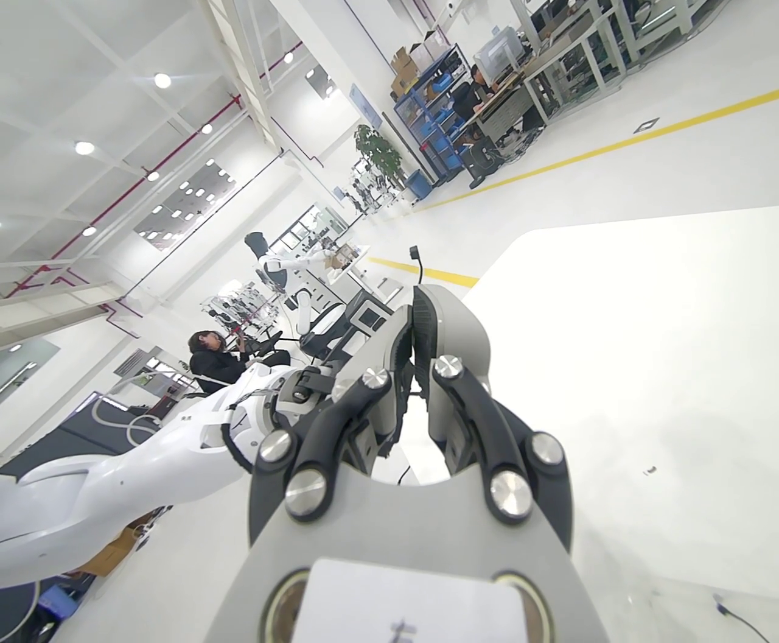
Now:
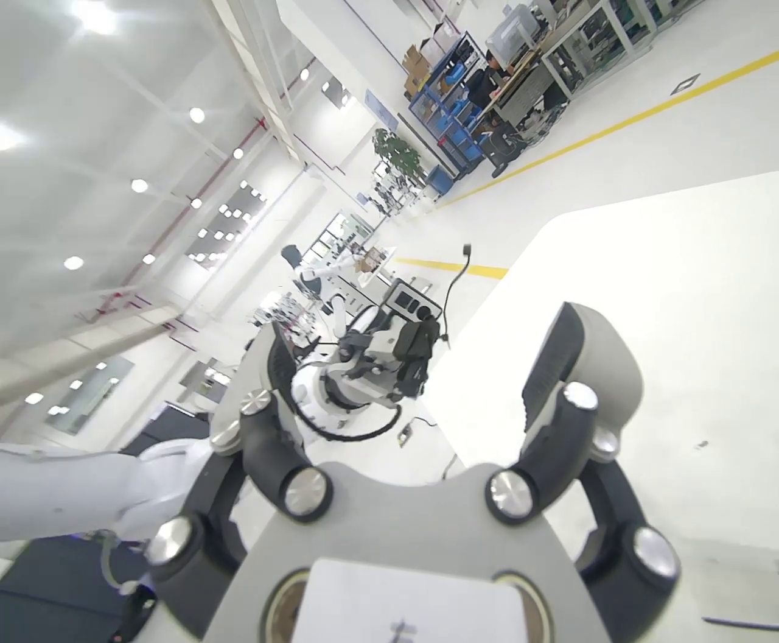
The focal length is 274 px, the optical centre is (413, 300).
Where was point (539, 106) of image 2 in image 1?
[518, 126]
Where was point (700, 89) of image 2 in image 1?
[658, 131]
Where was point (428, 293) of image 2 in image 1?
[398, 297]
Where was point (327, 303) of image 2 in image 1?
[292, 297]
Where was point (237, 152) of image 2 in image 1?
[206, 127]
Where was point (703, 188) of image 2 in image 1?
[662, 220]
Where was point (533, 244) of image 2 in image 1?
[504, 256]
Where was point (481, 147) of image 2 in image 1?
[461, 158]
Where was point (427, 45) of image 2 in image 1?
[417, 50]
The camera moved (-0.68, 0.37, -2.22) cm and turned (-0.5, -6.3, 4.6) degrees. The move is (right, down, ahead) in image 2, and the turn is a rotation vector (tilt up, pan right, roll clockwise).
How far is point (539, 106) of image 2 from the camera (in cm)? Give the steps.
Match in image 1: (518, 126)
Lens distortion: small
Corrected for the turn = (518, 126) rotated by (0.5, 6.3, -4.6) degrees = (539, 105)
Shift in y = 105 - 106 = -1 px, too small to triangulate
Depth ~ 363.0 cm
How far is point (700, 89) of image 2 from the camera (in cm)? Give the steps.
Match in image 1: (658, 131)
Lens distortion: small
Corrected for the turn = (658, 131) rotated by (0.5, 6.3, -4.6) degrees = (703, 86)
Shift in x = 703 - 700 = 3 px, too small to triangulate
Depth ~ 163.9 cm
